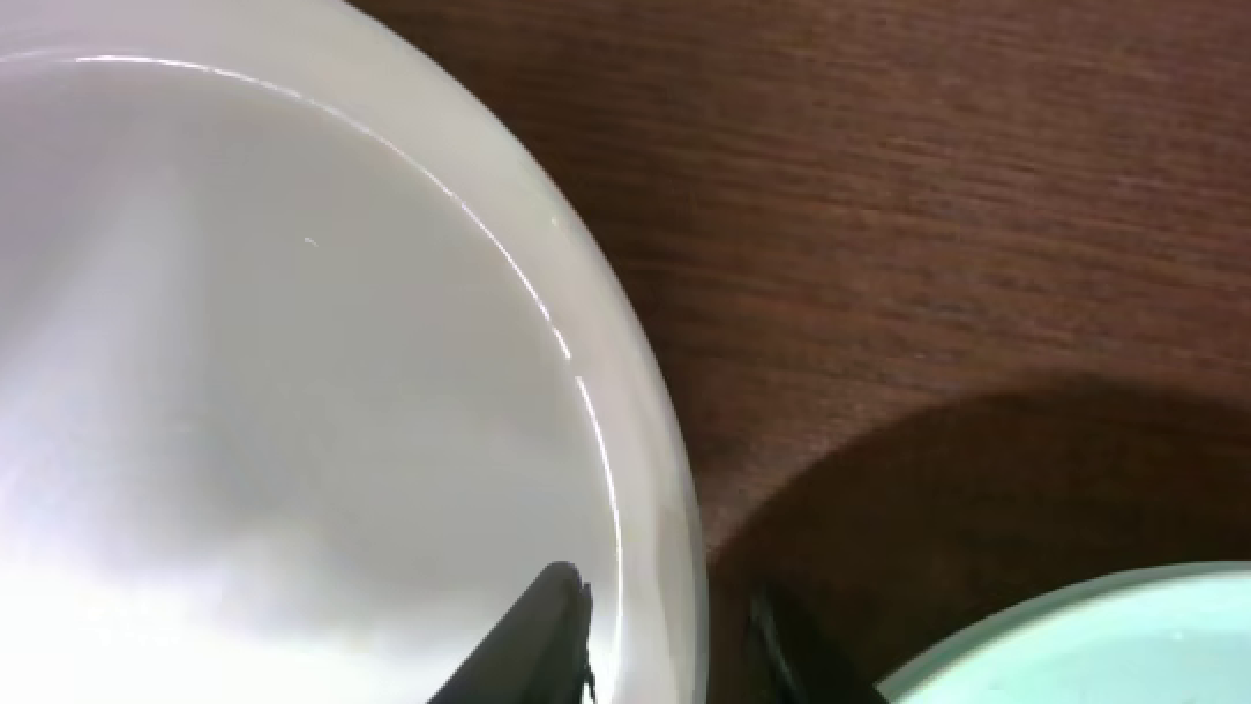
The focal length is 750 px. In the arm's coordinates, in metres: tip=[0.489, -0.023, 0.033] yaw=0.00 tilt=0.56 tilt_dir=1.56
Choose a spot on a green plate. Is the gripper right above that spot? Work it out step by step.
Green plate: at (1175, 654)
Where the gripper would land: (656, 554)
Offset right in the picture ≈ 0.084 m
Offset up in the picture ≈ -0.015 m
Picture right, in the arm's axes = (cos(yaw), sin(yaw)) = (cos(0.00), sin(0.00)) = (1.000, 0.000)
Picture up, in the arm's axes = (-sin(yaw), cos(yaw)) = (0.000, 1.000)
Move = offset right × picture right + offset up × picture up = 0.084 × (1.000, 0.000) + (-0.015) × (0.000, 1.000) = (0.084, -0.015) m
New position = tip + move = (0.489, -0.023) + (0.084, -0.015) = (0.573, -0.038) m
Distance to move = √(0.084² + (-0.015)²) = 0.085 m
Lined up (within 0.02 m)? 0.085 ≥ 0.02, so no
